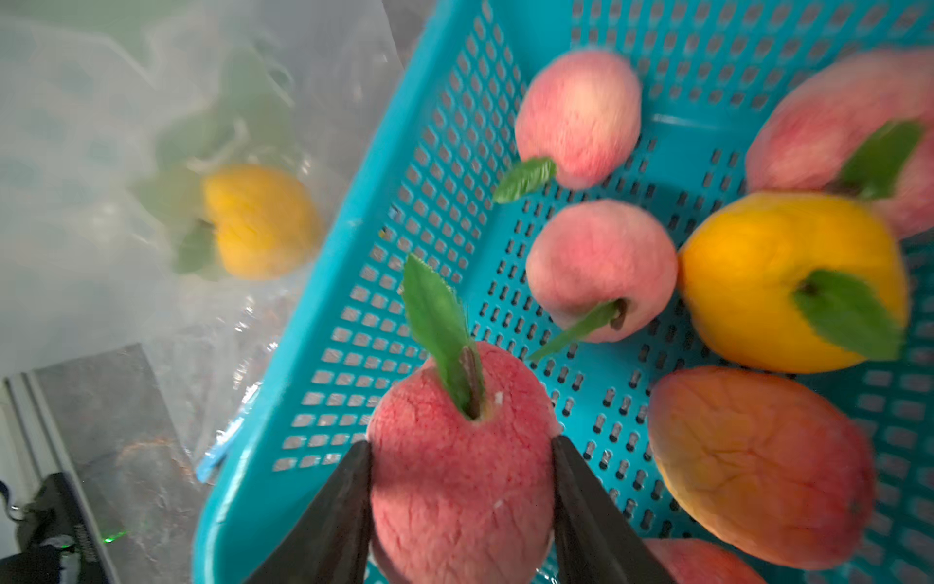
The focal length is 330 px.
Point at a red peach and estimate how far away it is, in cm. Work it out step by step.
Location: (579, 120)
Opposite edges: (532, 81), (633, 148)
Size in the image = √((633 − 532)² + (148 − 81)²) = 121 px
True size ≈ 6.7 cm
Depth = focal length × true size ÷ size in the image = 330 × 6.7 ÷ 121 = 18.3 cm
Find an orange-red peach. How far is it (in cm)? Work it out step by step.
Location: (763, 457)
Opposite edges: (724, 542), (791, 380)
Size in the image = √((791 − 724)² + (542 − 380)²) = 175 px
True size ≈ 6.5 cm
Depth = focal length × true size ÷ size in the image = 330 × 6.5 ÷ 175 = 12.3 cm
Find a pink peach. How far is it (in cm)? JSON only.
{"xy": [601, 256], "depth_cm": 14.6}
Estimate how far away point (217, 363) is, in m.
0.31
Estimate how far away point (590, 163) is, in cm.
18.5
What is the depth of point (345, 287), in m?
0.16
